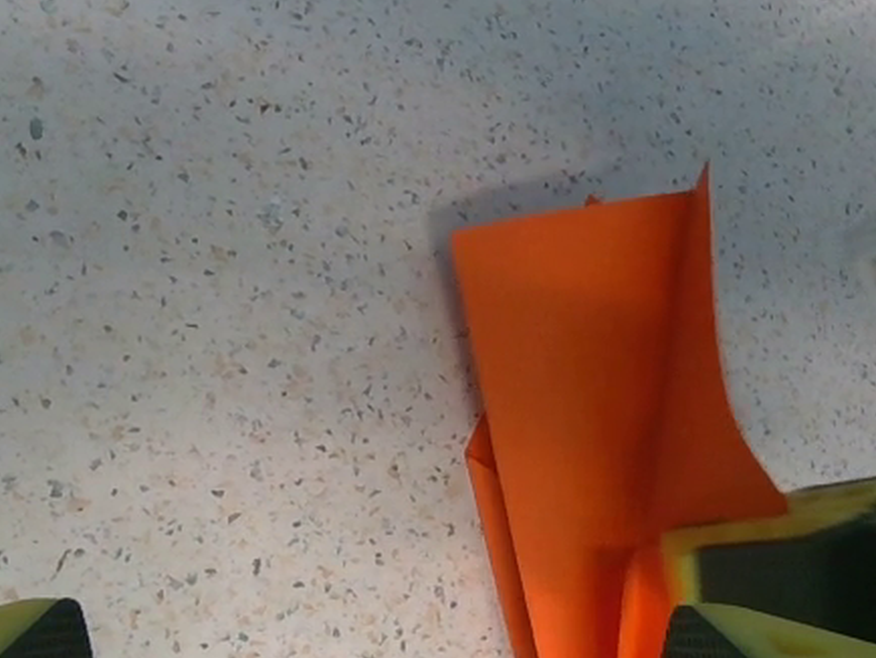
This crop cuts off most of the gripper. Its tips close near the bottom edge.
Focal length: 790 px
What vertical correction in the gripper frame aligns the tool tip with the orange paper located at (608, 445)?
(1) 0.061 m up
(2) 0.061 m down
(2) 0.061 m down
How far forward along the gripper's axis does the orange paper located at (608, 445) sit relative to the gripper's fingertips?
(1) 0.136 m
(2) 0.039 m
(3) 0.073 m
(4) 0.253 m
(1) 0.136 m
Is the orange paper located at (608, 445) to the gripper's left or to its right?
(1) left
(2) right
(2) right
